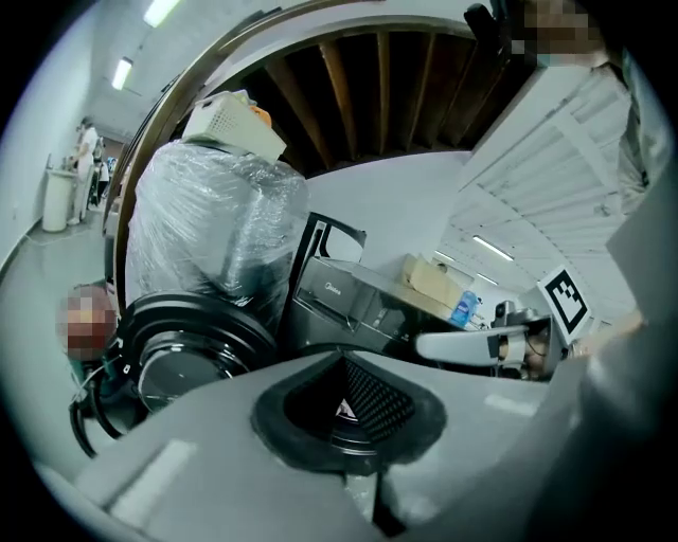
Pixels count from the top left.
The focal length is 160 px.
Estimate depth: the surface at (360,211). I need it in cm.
150
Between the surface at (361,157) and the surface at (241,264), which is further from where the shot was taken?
surface at (361,157)
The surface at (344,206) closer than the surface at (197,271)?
no
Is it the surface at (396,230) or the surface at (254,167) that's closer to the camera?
surface at (254,167)
